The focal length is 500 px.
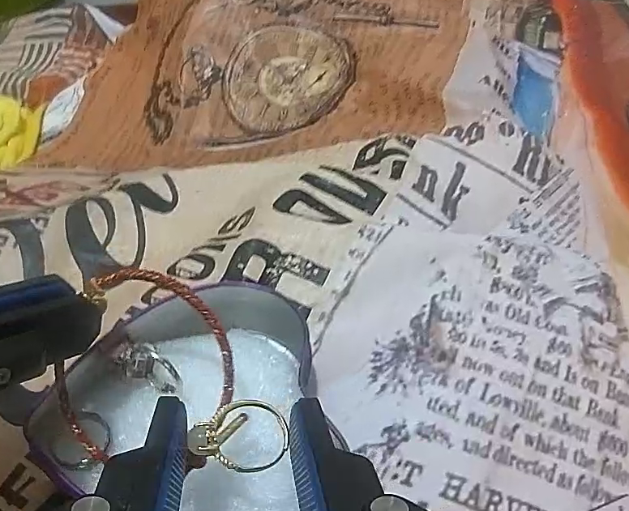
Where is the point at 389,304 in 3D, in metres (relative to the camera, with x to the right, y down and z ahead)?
(0.032, 0.020, 0.207)

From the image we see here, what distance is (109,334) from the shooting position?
0.515 feet

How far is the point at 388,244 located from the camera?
220 millimetres

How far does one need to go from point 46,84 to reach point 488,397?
84.6cm

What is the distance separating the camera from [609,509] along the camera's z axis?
14.5cm

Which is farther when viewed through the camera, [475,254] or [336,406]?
[475,254]

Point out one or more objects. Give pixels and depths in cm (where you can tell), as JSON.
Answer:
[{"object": "bracelet", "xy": [219, 336]}, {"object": "gold ring", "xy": [253, 437]}, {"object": "purple tin", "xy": [300, 352], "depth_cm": 16.6}, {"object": "plain silver ring", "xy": [73, 451]}, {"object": "silver stone ring", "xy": [139, 362]}]

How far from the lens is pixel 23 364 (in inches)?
4.15

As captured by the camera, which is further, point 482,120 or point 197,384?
point 482,120

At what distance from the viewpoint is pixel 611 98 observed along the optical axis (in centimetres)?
45.7

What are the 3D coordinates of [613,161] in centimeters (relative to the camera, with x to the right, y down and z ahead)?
(28.4, -9.1, 40.4)

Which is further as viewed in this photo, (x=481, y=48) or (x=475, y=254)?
(x=481, y=48)

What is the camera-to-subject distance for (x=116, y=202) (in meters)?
0.260

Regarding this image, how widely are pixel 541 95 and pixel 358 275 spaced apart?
0.342 meters

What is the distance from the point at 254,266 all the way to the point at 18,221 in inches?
5.36

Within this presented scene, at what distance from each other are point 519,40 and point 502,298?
44.9 cm

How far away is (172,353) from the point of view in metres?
0.166

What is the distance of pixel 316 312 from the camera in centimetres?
20.4
